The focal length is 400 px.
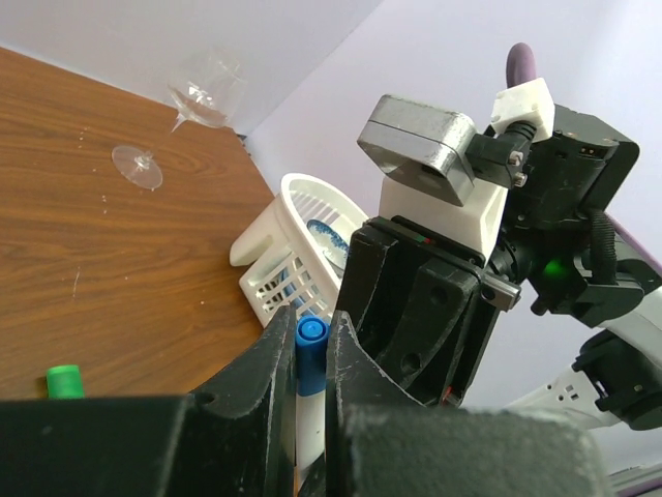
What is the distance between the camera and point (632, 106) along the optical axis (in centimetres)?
68.2

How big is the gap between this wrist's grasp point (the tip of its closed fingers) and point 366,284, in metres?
0.043

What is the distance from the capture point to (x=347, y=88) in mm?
910

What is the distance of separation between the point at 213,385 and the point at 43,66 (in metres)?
0.694

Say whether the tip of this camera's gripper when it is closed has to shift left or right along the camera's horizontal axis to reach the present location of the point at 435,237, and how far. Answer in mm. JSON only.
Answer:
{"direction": "right", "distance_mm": 53}

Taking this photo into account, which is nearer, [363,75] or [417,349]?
[417,349]

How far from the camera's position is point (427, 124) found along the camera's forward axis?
5.76 inches

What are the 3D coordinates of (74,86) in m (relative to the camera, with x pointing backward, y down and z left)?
(-0.600, -0.249, 0.395)

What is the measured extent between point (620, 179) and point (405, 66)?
0.723m

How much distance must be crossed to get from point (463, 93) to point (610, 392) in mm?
598

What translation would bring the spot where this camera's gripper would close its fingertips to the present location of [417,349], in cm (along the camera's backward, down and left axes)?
(-2.5, 1.7, -4.2)

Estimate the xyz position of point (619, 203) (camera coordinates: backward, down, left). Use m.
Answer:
(-0.693, -0.084, -0.489)

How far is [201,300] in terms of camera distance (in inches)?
21.44

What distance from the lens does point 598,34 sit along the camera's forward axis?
0.700m

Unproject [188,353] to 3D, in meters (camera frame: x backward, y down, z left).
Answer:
(-0.479, 0.121, 0.178)

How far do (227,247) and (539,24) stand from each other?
2.290 feet

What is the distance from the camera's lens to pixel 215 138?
85.9 cm

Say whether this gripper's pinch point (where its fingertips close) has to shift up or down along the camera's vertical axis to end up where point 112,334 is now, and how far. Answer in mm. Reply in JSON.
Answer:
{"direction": "down", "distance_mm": 62}

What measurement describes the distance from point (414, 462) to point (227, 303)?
573 mm

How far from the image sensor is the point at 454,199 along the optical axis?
16.3 centimetres

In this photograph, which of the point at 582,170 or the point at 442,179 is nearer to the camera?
the point at 442,179

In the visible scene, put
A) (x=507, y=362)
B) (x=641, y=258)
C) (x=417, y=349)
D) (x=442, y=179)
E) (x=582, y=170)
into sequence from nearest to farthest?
(x=442, y=179) < (x=417, y=349) < (x=582, y=170) < (x=641, y=258) < (x=507, y=362)

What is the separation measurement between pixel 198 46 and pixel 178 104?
26.3cm

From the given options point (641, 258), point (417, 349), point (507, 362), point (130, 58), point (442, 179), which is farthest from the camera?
point (507, 362)

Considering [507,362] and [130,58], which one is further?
[507,362]

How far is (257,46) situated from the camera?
2.582 feet

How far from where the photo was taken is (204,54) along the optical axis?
50.2cm
